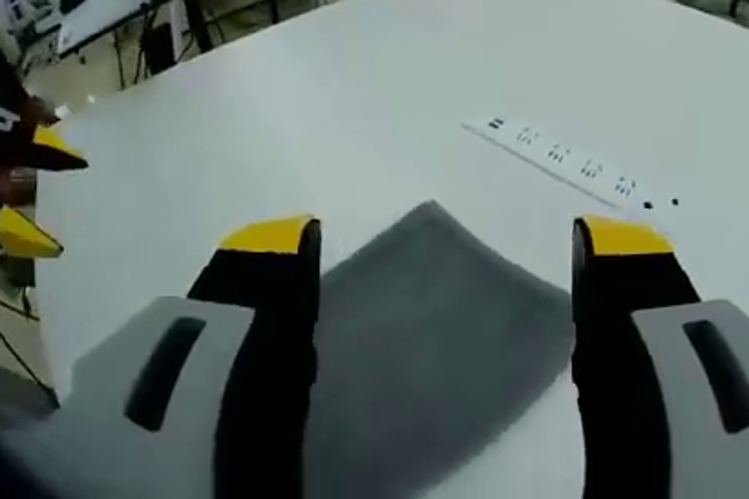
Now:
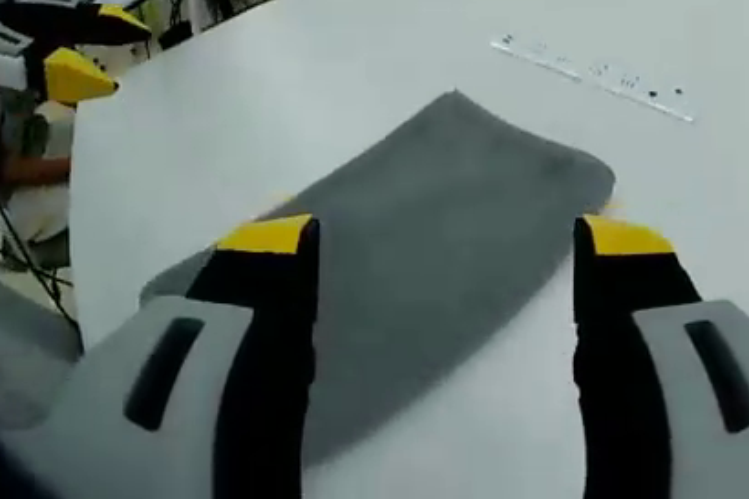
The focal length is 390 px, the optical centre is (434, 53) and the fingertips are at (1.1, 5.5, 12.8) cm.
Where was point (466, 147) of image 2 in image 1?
[440, 271]
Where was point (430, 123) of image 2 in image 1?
[407, 238]
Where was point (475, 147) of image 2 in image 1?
[450, 272]
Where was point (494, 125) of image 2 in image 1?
[473, 248]
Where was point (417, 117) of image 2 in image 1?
[393, 230]
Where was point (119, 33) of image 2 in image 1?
[54, 160]
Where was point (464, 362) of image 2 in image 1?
[448, 480]
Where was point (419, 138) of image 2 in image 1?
[396, 254]
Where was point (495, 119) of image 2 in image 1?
[475, 241]
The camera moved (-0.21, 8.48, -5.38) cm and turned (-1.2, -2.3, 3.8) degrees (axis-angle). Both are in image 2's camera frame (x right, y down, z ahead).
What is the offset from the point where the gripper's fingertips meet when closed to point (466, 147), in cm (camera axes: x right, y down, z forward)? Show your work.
Match in image 1: (440, 271)
Lens distortion: too large to triangulate
Depth by eye ≈ 33.7 cm
Right of the camera ≈ 2.9 cm
Down from the camera ≈ 8.3 cm
Offset = (right, down, depth) − fingertips = (2.9, 8.3, 33.7) − (1.1, 5.5, 12.8) = (1.8, 2.8, 20.9) cm
If I closed now, would that point be between the fingertips? no
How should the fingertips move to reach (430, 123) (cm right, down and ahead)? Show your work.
Match in image 1: (407, 238)
Lens distortion: too large to triangulate
Depth by eye ≈ 36.6 cm
Right of the camera = (x − centre x) × depth ÷ focal length = (430 − 434) × 36.6 ÷ 390 = -0.4 cm
Down from the camera = (y − centre y) × depth ÷ focal length = (123 − 53) × 36.6 ÷ 390 = 6.6 cm
Offset = (right, down, depth) − fingertips = (-0.4, 6.6, 36.6) − (1.1, 5.5, 12.8) = (-1.5, 1.1, 23.8) cm
If I closed now, would that point be between the fingertips? no
